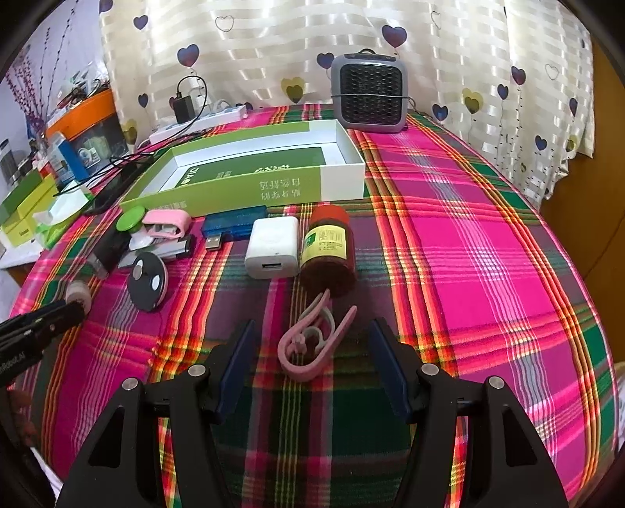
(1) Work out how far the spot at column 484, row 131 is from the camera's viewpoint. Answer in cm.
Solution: Roughly 47.9 cm from the viewpoint.
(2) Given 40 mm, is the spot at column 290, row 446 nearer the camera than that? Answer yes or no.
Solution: No
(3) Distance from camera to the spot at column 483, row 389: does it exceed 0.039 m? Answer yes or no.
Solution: Yes
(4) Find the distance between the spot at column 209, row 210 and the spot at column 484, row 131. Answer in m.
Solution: Just about 0.733 m.
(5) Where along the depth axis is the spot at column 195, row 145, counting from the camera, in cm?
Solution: Its depth is about 28.1 cm.
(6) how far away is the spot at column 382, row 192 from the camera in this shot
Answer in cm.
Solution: Close to 20.9 cm.
